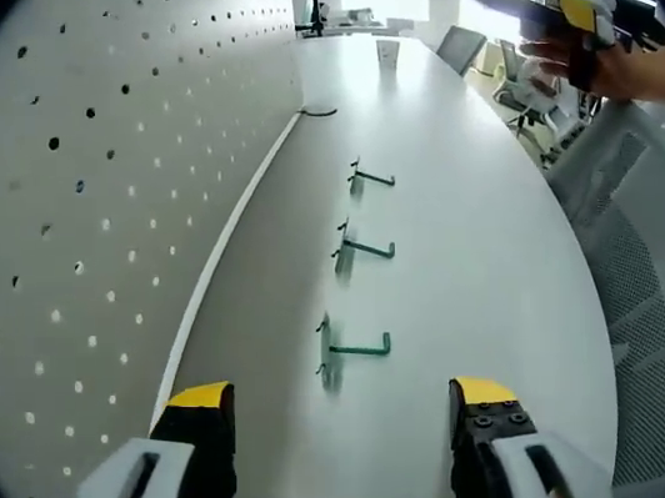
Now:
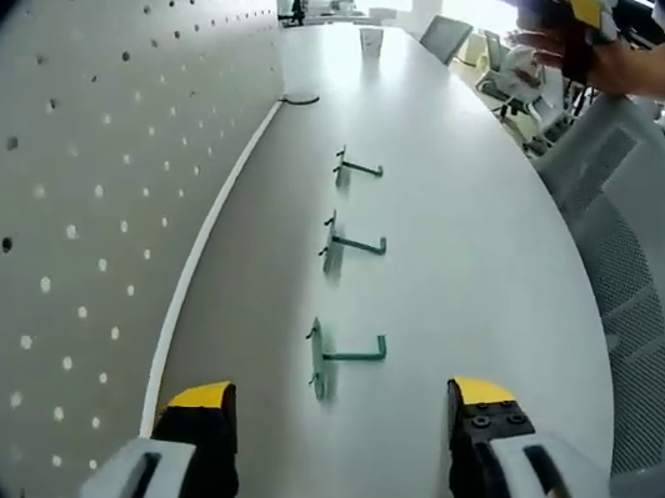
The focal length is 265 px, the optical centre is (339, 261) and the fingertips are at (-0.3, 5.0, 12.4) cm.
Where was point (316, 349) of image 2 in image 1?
[324, 341]
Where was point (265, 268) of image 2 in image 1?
[281, 269]
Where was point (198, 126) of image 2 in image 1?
[221, 136]
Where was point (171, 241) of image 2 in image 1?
[195, 240]
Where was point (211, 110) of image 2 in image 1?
[234, 121]
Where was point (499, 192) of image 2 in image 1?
[508, 201]
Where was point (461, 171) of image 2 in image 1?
[473, 181]
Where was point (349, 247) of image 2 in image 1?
[360, 251]
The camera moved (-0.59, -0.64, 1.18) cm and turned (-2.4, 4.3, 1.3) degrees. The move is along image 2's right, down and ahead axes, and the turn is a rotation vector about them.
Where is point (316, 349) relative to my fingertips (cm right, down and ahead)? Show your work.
Same point in image 1: (324, 341)
Lens distortion: small
Corrected for the turn = (324, 341) rotated by (2.4, -4.3, -1.3) degrees = (306, 330)
Disparity in y = 330 - 349 = -19 px
Pixels from centre = 330 - 261 = 69 px
Depth = (focal length · move down - pixels from centre · move ahead) / disparity = (265 · (-0.64) - 69 · 1.18) / (-19) = (-169.6 - 81.42) / (-19) = -251.02 / (-19) = 13.2 cm
Right of the camera ≈ -1.2 cm
Down from the camera ≈ 4.6 cm
From the fingertips = (right, down, depth) - fingertips = (-1.2, 4.6, 13.2) - (-0.3, 5.0, 12.4) = (-0.9, -0.4, 0.8) cm
Between the fingers? maybe
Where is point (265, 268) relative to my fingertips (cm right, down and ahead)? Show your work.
Same point in image 1: (281, 269)
Lens distortion: small
Corrected for the turn = (281, 269) rotated by (2.4, -4.3, -1.3) degrees = (260, 260)
Disparity in y = 260 - 268 = -8 px, too small to triangulate
Estimated depth ≈ 17.9 cm
Right of the camera = (x - centre x) · depth / focal length = (265 - 339) · 17.9 / 265 = -5.0 cm
Down from the camera = (y - centre y) · depth / focal length = (268 - 261) · 17.9 / 265 = 0.5 cm
From the fingertips = (right, down, depth) - fingertips = (-5.0, 0.5, 17.9) - (-0.3, 5.0, 12.4) = (-4.7, -4.5, 5.5) cm
Between the fingers? no
